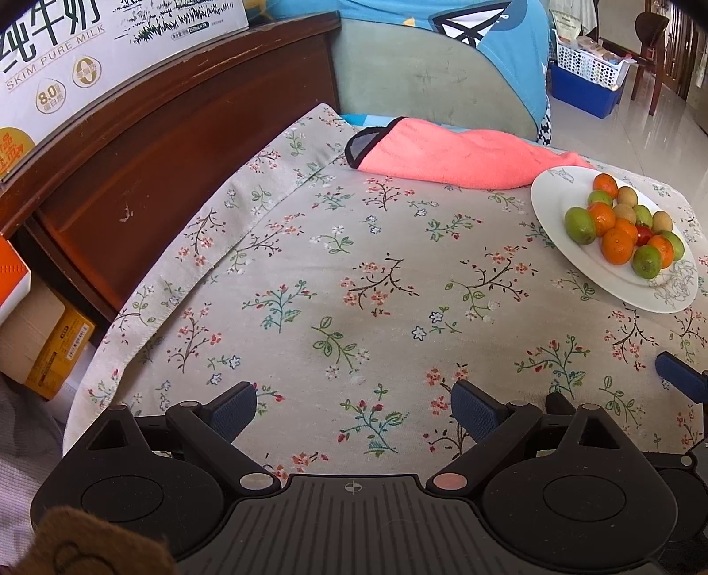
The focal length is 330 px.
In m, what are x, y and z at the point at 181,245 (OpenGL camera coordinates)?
(-0.157, 0.056, -0.268)

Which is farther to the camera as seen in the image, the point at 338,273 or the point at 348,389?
the point at 338,273

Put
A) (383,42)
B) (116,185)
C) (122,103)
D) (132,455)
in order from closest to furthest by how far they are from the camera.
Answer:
(132,455), (122,103), (116,185), (383,42)

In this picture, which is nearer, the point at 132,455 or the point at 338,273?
the point at 132,455

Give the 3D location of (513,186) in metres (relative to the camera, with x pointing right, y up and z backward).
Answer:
(0.168, 0.127, -0.306)

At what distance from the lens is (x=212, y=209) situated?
29.2 cm

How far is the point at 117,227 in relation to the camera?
0.231 meters

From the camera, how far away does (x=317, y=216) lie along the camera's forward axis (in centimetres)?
30.9

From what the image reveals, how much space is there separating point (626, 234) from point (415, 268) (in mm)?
199

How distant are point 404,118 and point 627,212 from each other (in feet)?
0.898

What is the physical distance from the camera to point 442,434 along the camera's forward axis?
18.1 centimetres

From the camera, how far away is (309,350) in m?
0.225

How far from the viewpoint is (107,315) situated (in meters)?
0.254

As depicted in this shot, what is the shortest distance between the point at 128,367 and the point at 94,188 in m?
0.156

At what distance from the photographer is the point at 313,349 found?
22.5cm

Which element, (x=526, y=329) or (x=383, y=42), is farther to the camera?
(x=383, y=42)

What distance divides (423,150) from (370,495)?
1.131 feet

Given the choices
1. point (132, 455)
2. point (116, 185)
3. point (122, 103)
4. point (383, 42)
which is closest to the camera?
point (132, 455)

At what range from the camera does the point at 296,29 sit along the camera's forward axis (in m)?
0.299

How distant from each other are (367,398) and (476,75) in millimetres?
436

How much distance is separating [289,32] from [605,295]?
43.5 cm

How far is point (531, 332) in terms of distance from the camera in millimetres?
209

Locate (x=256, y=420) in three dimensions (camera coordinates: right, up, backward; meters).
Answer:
(-0.064, -0.073, -0.199)
